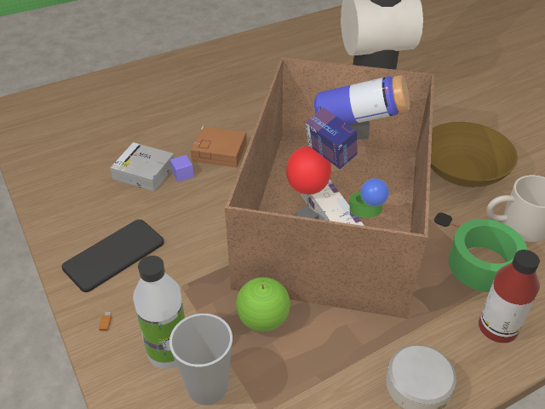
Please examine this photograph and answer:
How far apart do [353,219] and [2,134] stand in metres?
0.70

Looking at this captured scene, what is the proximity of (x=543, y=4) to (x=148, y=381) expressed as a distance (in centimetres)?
135.9

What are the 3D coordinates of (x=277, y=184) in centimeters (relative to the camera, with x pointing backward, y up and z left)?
(-109.9, 3.5, -0.8)

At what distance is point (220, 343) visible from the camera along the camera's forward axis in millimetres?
792

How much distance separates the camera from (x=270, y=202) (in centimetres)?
106.7

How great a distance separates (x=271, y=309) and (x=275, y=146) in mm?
385

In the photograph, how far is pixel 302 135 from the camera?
1.19 meters

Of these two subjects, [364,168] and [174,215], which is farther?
[364,168]

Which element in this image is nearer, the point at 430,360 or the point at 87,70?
the point at 430,360

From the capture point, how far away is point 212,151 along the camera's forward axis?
1127 mm

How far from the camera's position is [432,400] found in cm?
77.0

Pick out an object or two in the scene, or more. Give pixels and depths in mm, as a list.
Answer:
- bottle [157,310]: 754 mm
- phone [111,255]: 975 mm

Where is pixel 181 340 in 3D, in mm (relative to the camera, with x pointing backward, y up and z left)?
(-776, -168, 112)

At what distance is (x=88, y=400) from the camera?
807 mm

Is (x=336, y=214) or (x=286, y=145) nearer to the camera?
(x=336, y=214)

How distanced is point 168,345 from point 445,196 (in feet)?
1.80

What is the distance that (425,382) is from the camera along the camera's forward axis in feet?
2.58

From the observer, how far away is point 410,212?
3.441 ft
